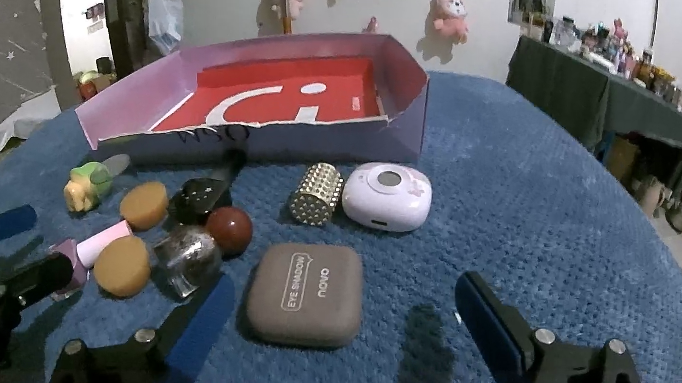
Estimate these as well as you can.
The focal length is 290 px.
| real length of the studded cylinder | 0.038 m. |
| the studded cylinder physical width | 0.023 m. |
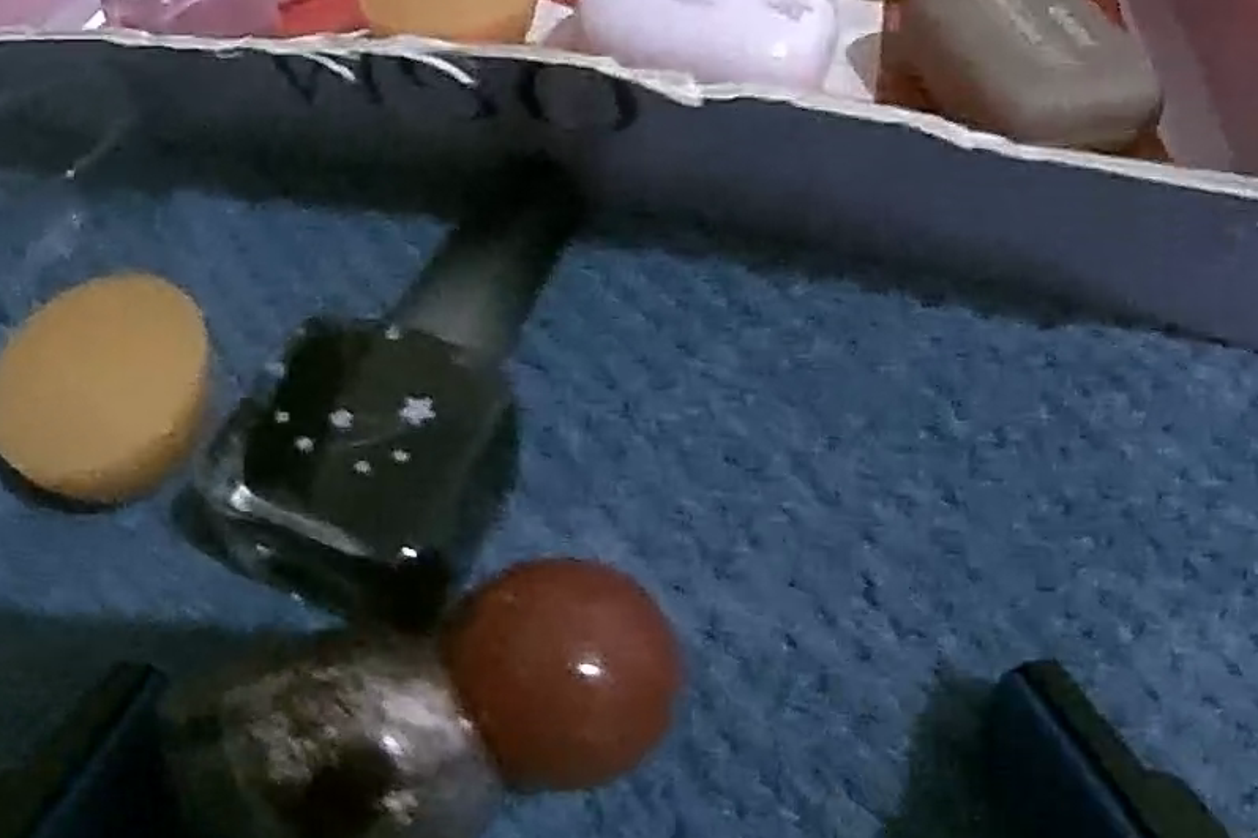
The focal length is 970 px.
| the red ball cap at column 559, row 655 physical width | 0.023 m. |
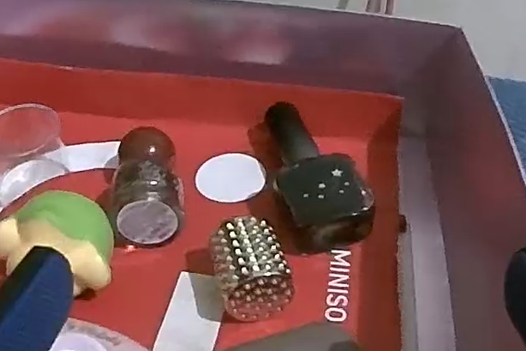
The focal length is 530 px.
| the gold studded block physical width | 0.025 m. |
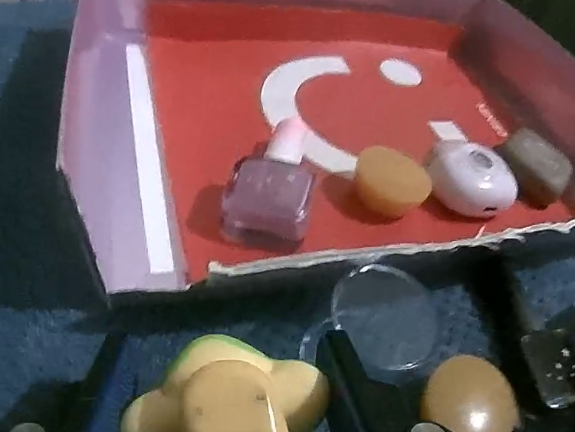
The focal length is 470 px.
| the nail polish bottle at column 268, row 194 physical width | 0.033 m. |
